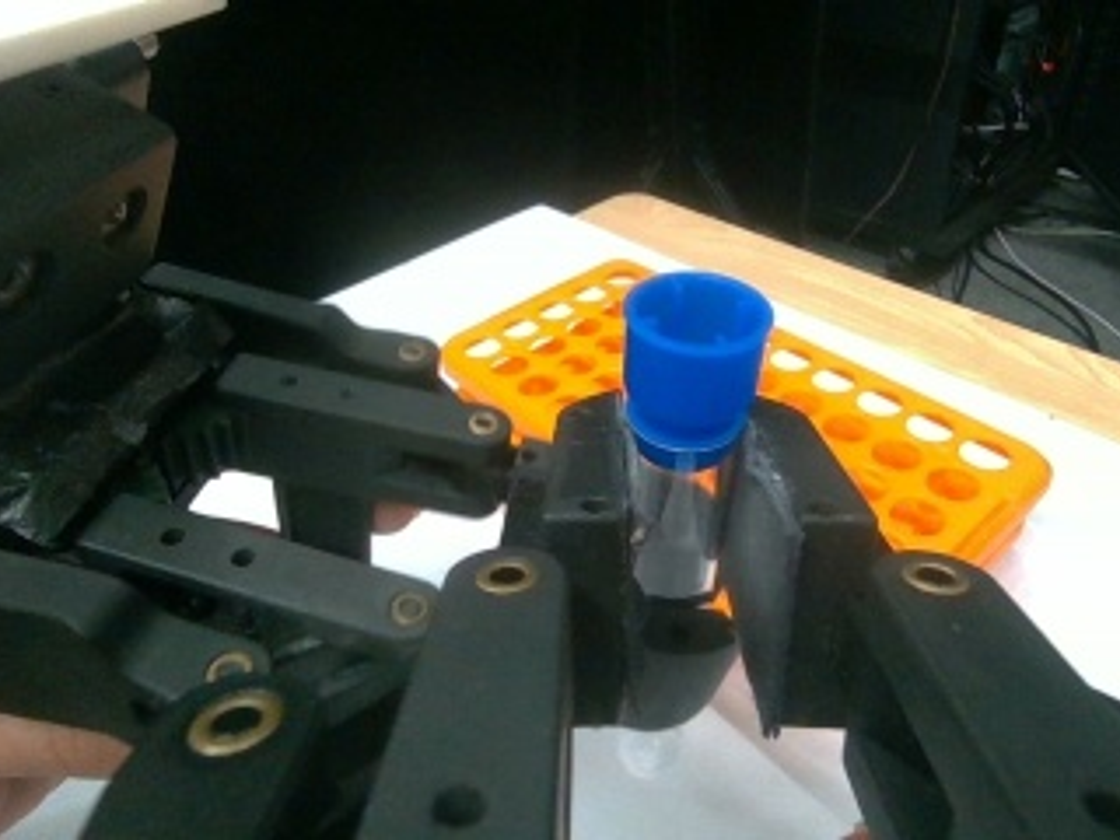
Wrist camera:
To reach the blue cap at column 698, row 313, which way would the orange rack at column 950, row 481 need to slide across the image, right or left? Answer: Left
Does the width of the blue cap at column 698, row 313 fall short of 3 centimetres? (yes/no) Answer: Yes
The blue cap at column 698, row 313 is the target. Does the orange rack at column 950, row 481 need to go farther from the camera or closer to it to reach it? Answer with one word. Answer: Closer
